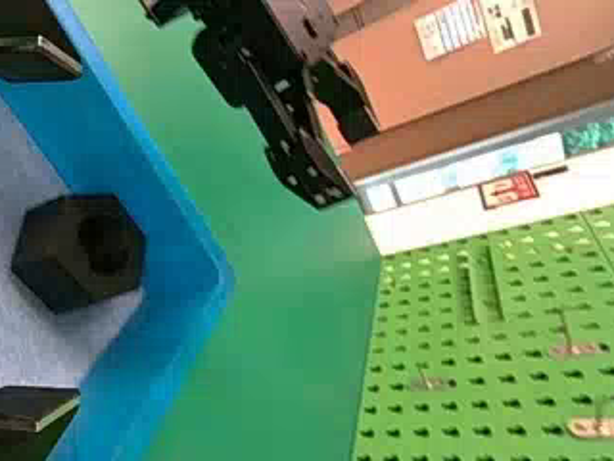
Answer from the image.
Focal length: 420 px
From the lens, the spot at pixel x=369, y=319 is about 99.9 cm away.
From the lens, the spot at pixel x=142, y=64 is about 50.9 cm away.
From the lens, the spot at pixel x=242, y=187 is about 65.2 cm away.
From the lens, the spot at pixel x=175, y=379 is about 30.3 cm away.
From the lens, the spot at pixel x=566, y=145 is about 285.8 cm away.
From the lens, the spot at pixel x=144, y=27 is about 53.5 cm away.
